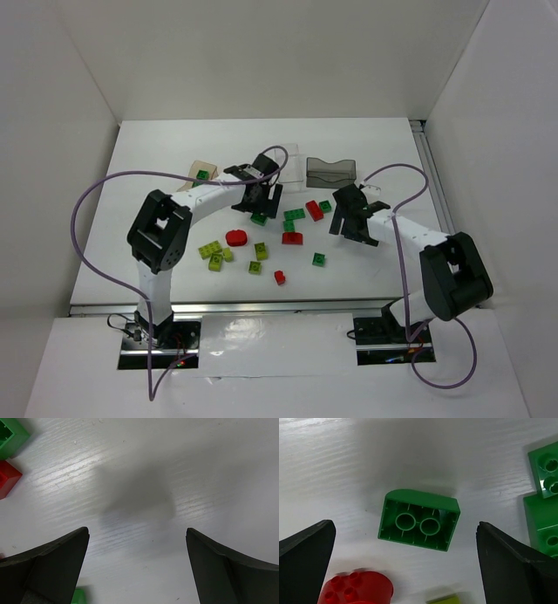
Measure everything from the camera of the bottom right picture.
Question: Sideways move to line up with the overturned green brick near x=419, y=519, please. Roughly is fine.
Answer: 11 mm right

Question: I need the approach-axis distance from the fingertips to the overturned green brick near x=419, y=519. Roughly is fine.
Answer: About 11 mm

